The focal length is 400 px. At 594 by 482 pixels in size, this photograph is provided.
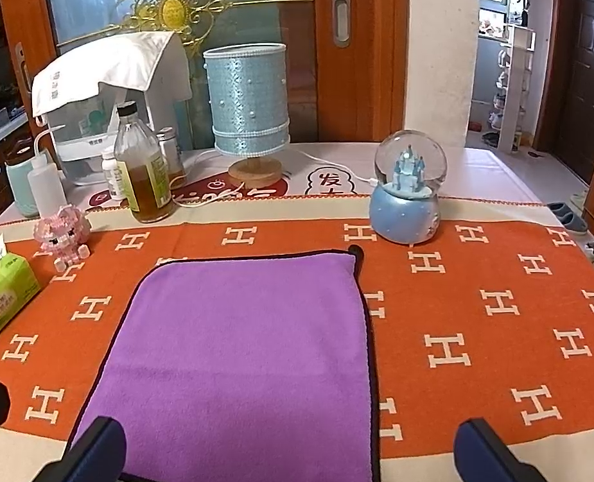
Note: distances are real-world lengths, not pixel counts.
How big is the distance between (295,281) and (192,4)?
25.80 inches

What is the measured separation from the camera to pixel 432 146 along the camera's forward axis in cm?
48.1

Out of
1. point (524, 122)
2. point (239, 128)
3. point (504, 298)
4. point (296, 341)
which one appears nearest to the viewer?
point (296, 341)

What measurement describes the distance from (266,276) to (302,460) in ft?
0.786

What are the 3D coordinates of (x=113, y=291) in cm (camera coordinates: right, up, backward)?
(-24.4, -6.0, -48.2)

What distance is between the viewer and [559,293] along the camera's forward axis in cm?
44.3

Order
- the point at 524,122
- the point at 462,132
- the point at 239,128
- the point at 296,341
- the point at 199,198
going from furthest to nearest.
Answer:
the point at 524,122 → the point at 462,132 → the point at 199,198 → the point at 239,128 → the point at 296,341

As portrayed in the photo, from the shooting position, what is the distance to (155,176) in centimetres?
58.0

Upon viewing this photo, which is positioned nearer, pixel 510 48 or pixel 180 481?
pixel 180 481

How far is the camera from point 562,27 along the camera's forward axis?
2.263 m

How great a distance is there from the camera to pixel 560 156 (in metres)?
2.695

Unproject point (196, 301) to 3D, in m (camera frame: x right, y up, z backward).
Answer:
(-0.118, -0.070, -0.451)

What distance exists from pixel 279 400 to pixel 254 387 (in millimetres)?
28

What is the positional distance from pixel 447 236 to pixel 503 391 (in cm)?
26.7

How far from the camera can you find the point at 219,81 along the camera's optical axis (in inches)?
23.19

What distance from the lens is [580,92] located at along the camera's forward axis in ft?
7.694

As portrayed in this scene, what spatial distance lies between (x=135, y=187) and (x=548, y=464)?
64.1 centimetres

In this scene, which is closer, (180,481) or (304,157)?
(180,481)

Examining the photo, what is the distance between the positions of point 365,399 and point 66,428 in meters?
0.301

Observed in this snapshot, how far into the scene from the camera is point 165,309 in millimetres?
443

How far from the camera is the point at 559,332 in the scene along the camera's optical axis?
1.280ft

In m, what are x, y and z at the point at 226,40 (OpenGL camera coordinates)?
(-0.149, 0.448, -0.776)

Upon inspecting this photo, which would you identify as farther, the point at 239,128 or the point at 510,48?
the point at 510,48
